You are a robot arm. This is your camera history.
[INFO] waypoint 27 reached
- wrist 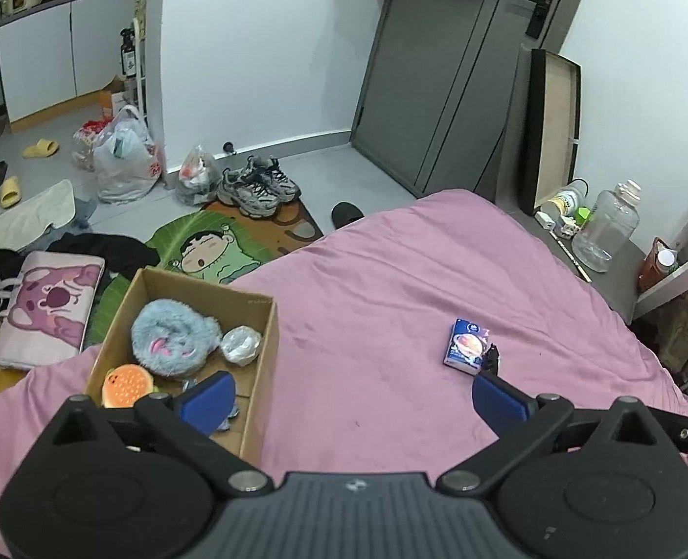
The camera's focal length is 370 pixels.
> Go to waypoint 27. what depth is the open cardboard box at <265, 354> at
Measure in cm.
32.5
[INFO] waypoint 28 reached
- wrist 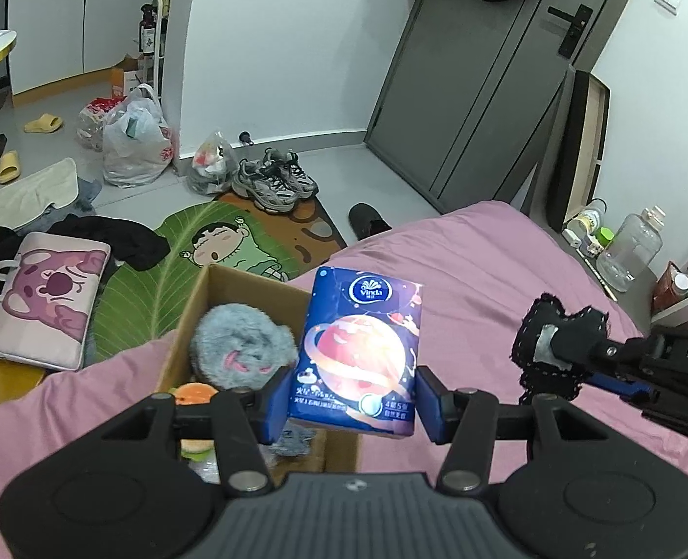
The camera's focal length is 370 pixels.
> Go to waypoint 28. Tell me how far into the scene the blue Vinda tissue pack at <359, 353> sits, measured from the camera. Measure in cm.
13.1
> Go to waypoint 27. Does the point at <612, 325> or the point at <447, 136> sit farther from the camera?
point at <447, 136>
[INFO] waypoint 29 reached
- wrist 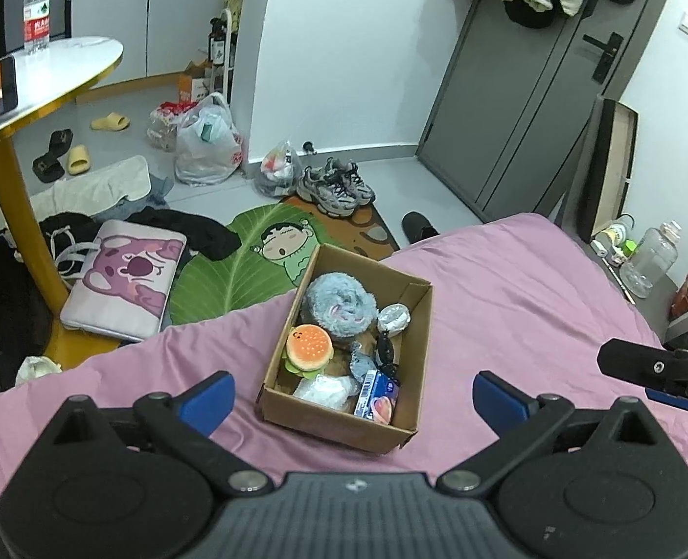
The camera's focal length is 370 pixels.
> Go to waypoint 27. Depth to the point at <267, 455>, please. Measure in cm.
33.6
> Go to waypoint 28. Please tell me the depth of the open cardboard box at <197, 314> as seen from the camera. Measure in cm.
29.2
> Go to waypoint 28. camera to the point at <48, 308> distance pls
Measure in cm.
62.9
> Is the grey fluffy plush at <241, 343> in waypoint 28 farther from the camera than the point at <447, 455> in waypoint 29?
no
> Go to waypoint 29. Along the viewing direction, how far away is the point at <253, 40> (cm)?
100.9
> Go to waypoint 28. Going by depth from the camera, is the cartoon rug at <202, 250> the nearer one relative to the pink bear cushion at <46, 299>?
no
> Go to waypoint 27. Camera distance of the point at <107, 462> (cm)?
5.6
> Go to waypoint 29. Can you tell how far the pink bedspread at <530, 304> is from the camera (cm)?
56.9
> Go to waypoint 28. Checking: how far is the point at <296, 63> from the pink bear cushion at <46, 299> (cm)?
108.7
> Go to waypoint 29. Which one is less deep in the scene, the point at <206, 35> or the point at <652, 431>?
point at <652, 431>
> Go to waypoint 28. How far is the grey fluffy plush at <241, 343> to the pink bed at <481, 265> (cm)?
39.5
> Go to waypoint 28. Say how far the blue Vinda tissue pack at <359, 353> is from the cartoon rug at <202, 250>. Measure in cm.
96.4
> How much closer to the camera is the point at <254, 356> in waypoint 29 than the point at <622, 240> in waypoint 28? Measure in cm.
24.3
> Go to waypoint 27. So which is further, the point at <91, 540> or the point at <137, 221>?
point at <137, 221>
